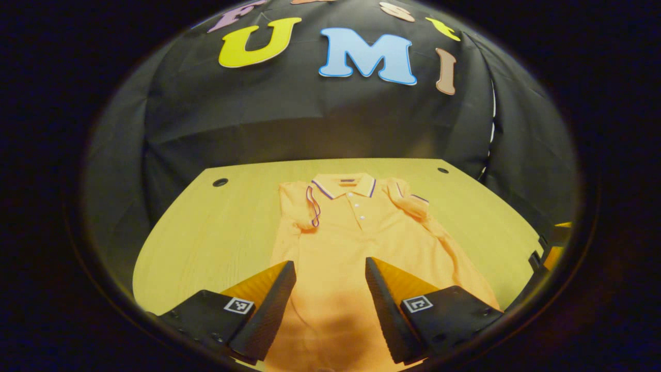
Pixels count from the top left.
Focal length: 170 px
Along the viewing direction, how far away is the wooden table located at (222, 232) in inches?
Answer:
11.1 inches
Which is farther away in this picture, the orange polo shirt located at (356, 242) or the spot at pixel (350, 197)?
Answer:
the spot at pixel (350, 197)
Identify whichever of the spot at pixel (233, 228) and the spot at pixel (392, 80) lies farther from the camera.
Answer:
the spot at pixel (392, 80)
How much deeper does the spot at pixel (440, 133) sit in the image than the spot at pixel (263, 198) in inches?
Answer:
8.5 inches
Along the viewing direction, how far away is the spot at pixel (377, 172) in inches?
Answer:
21.5 inches
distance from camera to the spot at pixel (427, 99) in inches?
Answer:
20.2 inches
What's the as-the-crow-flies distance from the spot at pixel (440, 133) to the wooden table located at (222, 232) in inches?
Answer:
36.2 inches
